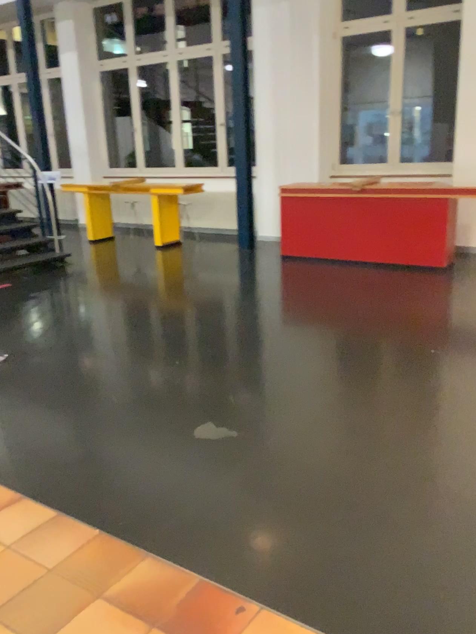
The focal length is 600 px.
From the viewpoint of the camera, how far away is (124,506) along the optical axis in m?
2.50

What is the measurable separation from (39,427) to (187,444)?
0.87 metres

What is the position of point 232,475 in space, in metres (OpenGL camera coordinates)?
(-0.03, -0.72, -2.70)

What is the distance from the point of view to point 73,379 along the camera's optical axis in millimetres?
3872

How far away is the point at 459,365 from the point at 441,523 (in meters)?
1.75

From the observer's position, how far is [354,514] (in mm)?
2380

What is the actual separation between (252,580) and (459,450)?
1.31 m

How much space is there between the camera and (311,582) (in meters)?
2.02

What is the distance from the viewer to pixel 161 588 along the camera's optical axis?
79.8 inches

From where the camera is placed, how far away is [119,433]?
10.3 feet

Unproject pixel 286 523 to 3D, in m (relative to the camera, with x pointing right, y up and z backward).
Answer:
(0.19, -0.81, -2.34)

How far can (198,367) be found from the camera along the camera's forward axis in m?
3.99

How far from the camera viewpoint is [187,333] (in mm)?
4654

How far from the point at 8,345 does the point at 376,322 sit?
114 inches

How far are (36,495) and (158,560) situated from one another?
740 millimetres

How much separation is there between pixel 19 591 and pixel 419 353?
294 cm

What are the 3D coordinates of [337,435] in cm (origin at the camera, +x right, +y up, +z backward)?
(50, -60, -304)

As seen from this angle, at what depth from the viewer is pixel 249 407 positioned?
339cm
